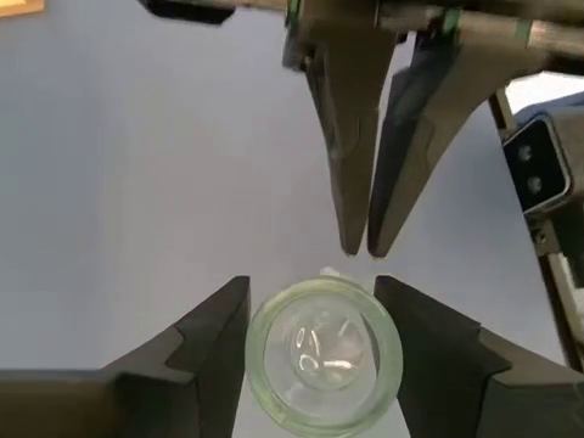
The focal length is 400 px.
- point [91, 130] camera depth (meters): 0.26
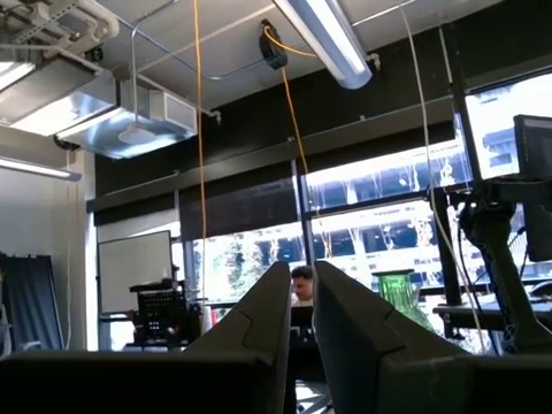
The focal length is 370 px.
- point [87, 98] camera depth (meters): 2.80
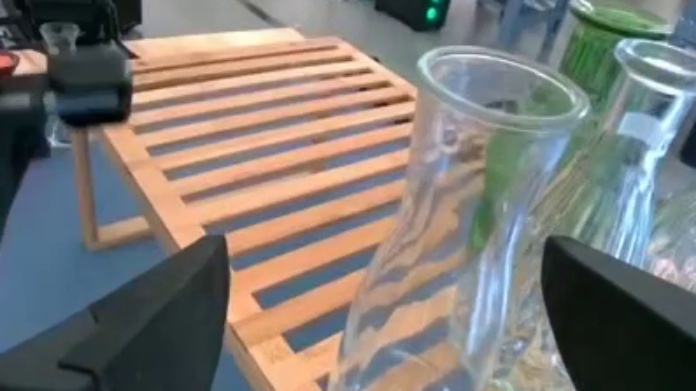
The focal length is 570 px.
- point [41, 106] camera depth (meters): 0.24
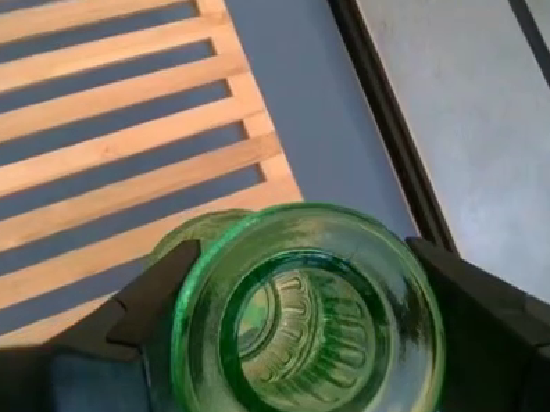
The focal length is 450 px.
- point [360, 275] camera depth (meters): 0.09
